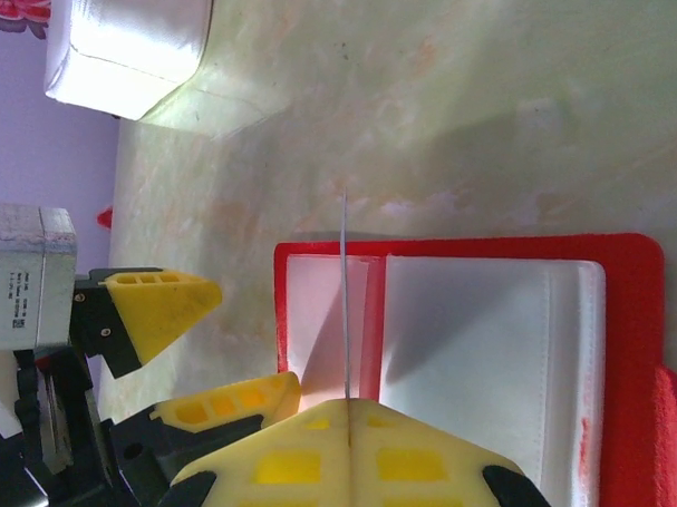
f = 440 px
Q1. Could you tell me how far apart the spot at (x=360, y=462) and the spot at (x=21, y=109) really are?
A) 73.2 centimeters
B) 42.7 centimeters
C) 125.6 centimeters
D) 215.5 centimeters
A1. A

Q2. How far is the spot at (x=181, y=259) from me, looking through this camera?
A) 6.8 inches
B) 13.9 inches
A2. B

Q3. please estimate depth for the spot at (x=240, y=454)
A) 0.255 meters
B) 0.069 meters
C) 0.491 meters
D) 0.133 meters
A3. B

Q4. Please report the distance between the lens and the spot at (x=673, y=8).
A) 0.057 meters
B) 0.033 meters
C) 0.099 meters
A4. C

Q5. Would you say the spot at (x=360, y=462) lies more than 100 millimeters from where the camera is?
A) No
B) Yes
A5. A

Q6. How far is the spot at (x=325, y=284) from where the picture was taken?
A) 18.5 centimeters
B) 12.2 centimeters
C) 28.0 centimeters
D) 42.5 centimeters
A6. A

